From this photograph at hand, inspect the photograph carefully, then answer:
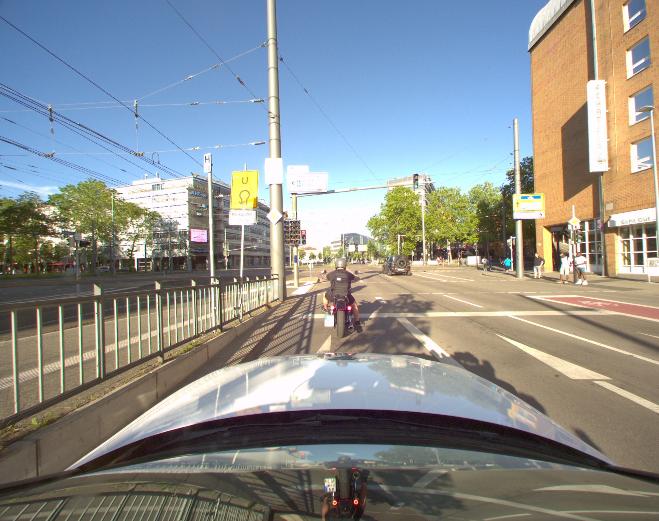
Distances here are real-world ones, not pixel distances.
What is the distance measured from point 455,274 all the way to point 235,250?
68842 millimetres

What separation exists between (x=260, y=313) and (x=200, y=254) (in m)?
70.5

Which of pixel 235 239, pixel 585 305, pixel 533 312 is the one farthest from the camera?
pixel 235 239

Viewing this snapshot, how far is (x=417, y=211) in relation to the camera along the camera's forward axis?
59.7 metres

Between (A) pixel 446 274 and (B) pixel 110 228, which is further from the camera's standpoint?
(B) pixel 110 228

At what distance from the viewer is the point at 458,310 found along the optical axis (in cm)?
733

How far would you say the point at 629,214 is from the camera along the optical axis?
47.5ft

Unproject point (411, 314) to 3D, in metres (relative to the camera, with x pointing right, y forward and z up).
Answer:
(2.16, 6.88, -1.52)

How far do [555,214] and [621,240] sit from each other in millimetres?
4988

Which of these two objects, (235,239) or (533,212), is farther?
(235,239)

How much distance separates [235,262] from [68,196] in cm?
3855

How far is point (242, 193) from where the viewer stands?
5.47 metres

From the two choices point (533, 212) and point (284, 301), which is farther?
point (533, 212)

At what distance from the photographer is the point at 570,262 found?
46.5 ft

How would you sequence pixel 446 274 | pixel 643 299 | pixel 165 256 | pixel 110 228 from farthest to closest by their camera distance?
pixel 165 256
pixel 110 228
pixel 446 274
pixel 643 299

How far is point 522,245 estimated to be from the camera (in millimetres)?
67514

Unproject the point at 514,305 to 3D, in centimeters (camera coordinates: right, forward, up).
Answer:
(584, 797, -148)

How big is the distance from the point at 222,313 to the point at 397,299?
662cm

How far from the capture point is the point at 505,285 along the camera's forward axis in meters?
14.0

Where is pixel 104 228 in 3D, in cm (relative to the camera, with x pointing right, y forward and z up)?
(-4545, 4882, 605)

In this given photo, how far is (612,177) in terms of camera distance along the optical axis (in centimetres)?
1544

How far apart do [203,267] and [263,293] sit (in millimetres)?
75987

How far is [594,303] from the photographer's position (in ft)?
26.3
